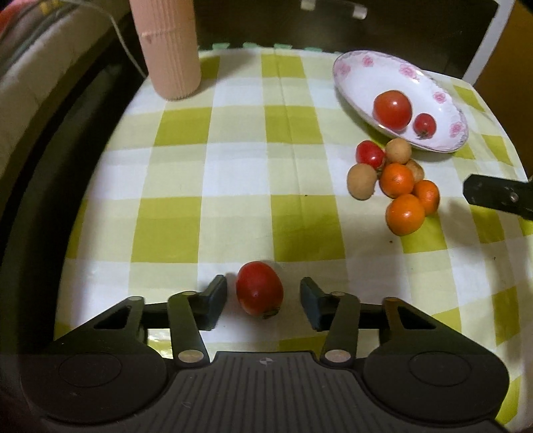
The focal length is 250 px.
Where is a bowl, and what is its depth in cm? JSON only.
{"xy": [362, 67], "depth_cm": 26.9}
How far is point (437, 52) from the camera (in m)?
0.27
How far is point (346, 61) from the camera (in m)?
0.26
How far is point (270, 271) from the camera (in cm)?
14.7
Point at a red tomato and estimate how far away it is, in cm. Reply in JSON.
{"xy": [259, 287], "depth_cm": 14.0}
